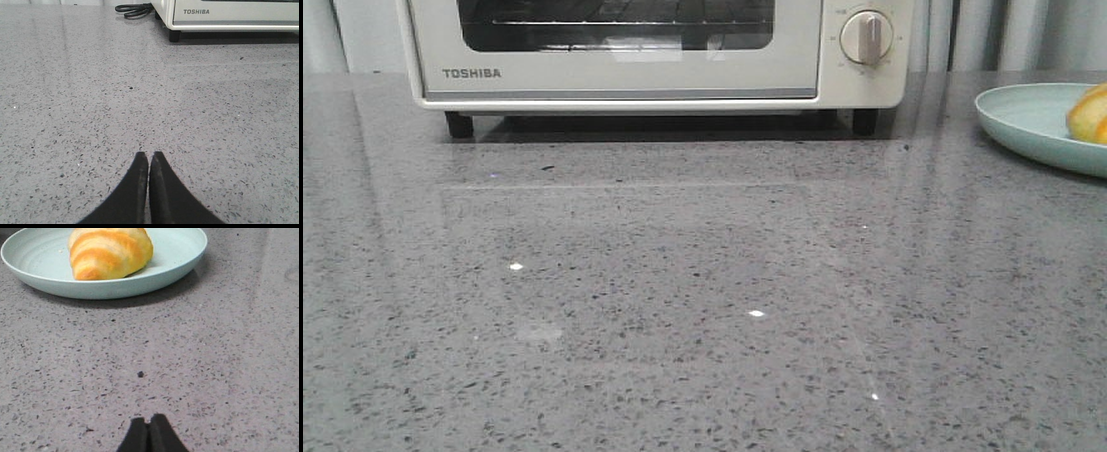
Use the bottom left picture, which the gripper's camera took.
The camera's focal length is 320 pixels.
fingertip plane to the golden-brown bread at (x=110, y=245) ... 205 mm
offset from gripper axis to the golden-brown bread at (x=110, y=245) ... 34 mm to the left / 60 mm up
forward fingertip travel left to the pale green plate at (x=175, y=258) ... 258 mm
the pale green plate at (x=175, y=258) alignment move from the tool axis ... 29 mm to the right / 45 mm up
